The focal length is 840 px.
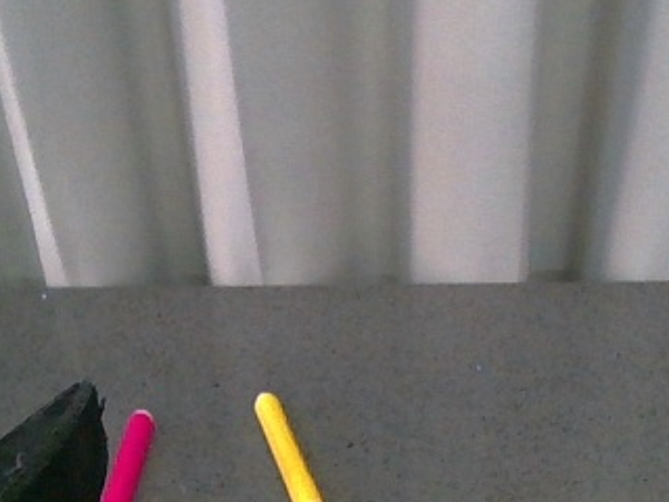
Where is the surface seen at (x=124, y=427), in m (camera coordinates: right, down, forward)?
(-0.131, 0.110, 0.529)

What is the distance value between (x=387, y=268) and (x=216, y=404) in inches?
8.86

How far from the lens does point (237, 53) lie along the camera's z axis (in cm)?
56.1

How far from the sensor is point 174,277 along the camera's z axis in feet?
2.367

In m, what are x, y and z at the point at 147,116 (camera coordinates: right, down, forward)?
(-0.143, -0.104, 0.640)

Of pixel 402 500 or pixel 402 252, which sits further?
pixel 402 252

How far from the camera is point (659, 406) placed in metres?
0.521

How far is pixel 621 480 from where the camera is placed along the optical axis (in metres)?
0.470

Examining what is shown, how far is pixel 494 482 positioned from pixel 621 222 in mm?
266

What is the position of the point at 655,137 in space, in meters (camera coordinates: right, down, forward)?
(0.235, -0.084, 0.598)

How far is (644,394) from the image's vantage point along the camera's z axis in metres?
0.532

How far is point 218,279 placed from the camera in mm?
681

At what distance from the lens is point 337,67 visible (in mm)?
605

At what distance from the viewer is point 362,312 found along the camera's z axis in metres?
0.627

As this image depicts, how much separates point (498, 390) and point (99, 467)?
0.466m

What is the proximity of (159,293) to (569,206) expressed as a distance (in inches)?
13.21

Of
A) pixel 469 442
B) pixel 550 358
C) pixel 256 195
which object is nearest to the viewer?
pixel 469 442

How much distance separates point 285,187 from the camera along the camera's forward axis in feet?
2.081

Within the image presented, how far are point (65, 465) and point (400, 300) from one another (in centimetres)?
55.6

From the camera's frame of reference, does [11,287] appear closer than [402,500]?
No

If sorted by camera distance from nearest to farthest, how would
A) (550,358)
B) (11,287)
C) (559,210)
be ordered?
1. (550,358)
2. (559,210)
3. (11,287)

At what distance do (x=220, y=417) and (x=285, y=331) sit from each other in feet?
0.323

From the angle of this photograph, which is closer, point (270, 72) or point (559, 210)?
point (270, 72)
